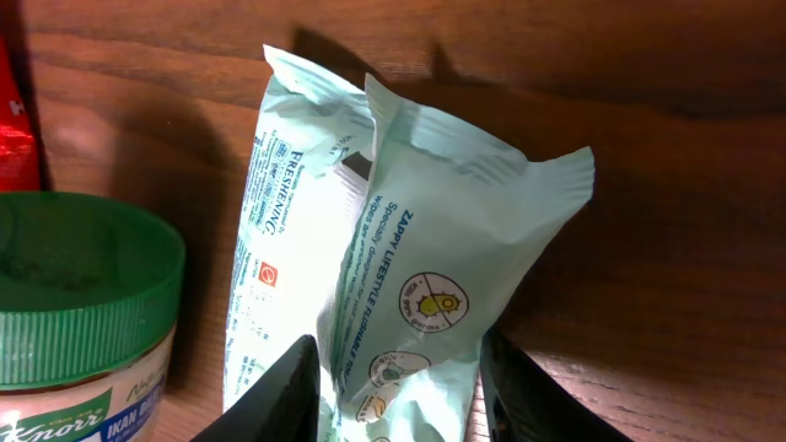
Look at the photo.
Question: Which way should someone move the red bag located at (17, 141) so it appears centred left-to-right in the photo, with the camera unchanged?
(A) left
(B) right
Answer: (B)

Question: Is the mint wipes pack located at (386, 258) to the left or right of the red bag located at (17, 141) in the image?
(A) left
(B) right
Answer: (B)

Question: To get to the red bag located at (17, 141), what vertical direction in the photo does the mint wipes pack located at (386, 258) need to move in?
(A) up
(B) down
Answer: (A)

Question: If the mint wipes pack located at (386, 258) were pushed to the red bag located at (17, 141), would it move closer to the viewer or farther from the viewer?
(A) farther
(B) closer
Answer: (A)

